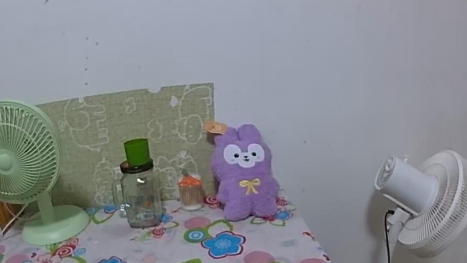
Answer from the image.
1. How far is the purple plush from me, looking through this camera?
27.5 inches
2. how wide would u say the purple plush is
5.2 inches
